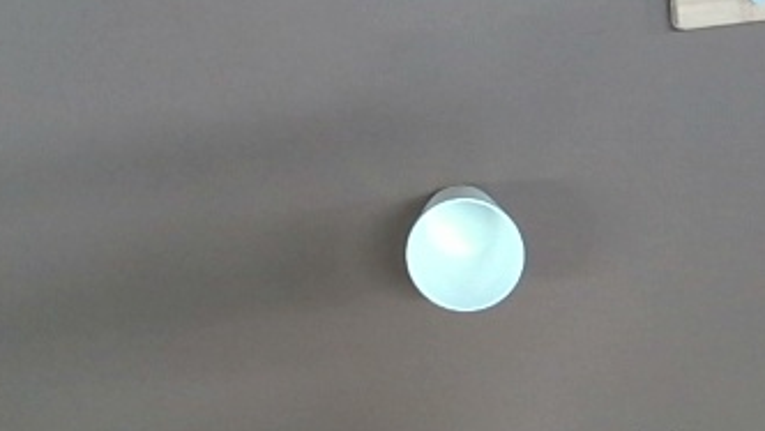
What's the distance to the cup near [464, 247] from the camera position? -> 57.5 centimeters.
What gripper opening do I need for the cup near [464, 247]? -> 7.6 centimeters.
